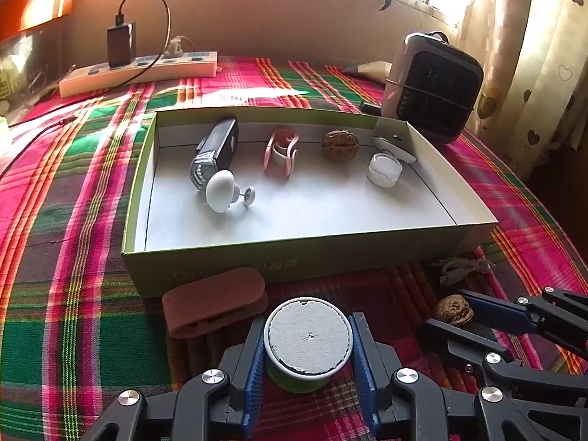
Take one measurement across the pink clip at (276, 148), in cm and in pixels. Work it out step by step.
Real span ≈ 2.4 cm
Edges: (266, 146), (296, 154)
Apparent span = √((296 - 266)² + (154 - 146)²) = 31 px
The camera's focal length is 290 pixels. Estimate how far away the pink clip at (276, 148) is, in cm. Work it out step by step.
Depth = focal length × real span / apparent span = 290 × 2.4 / 31 = 22.5 cm
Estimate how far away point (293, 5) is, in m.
0.422
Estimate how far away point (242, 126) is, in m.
0.217
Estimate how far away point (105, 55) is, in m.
0.366
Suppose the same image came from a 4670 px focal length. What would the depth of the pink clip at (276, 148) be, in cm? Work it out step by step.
Depth = focal length × real span / apparent span = 4670 × 2.4 / 31 = 361.5 cm
